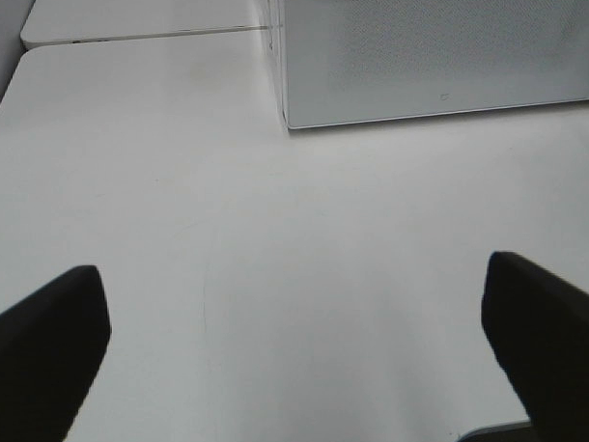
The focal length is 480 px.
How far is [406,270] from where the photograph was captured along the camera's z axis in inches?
16.52

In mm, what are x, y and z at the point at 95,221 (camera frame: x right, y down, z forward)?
(-194, 0, 467)

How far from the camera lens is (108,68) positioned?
0.640 meters

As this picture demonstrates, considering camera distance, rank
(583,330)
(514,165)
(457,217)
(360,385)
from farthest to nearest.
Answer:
(514,165), (457,217), (360,385), (583,330)

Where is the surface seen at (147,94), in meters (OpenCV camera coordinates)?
(-0.187, -0.161, 0.600)

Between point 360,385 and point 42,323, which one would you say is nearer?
point 42,323

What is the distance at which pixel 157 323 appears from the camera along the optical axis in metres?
0.395

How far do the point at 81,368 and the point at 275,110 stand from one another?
491mm

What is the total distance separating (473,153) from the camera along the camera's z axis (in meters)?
0.511

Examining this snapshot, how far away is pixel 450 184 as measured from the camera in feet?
1.586

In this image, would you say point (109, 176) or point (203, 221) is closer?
point (203, 221)

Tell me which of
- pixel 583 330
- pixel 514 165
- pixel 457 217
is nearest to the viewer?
pixel 583 330

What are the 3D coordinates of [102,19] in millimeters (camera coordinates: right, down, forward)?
(-295, -310, 727)

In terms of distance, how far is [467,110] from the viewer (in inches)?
21.06

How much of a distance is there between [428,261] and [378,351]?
9.8cm

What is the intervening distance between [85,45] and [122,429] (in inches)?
21.62

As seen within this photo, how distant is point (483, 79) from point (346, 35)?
0.166 m

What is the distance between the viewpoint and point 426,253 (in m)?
0.430

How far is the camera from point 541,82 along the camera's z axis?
1.692 feet

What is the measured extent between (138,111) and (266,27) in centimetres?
24.3

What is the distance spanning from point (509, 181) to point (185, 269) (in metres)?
0.329

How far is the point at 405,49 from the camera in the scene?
465 mm

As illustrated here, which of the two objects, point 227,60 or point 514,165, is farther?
point 227,60
